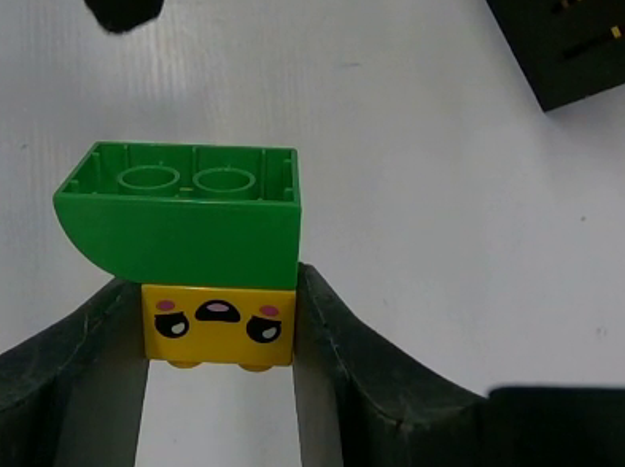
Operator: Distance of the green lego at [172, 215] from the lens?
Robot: roughly 12.0 cm
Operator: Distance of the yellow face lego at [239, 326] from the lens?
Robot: roughly 13.0 cm
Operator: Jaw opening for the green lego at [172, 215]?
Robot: roughly 4.7 cm
